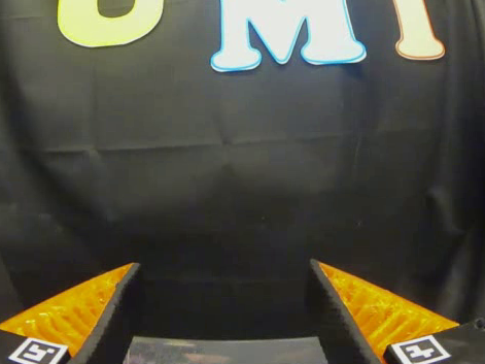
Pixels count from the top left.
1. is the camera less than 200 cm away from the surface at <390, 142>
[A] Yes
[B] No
[A] Yes
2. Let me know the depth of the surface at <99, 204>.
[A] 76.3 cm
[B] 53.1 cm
[A] 76.3 cm
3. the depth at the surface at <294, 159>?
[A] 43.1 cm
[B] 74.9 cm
[B] 74.9 cm
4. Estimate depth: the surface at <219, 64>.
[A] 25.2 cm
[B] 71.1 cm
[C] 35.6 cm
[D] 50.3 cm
[B] 71.1 cm
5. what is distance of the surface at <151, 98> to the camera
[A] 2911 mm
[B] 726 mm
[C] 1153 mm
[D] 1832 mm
[B] 726 mm
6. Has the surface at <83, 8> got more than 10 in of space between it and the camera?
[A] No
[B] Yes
[B] Yes
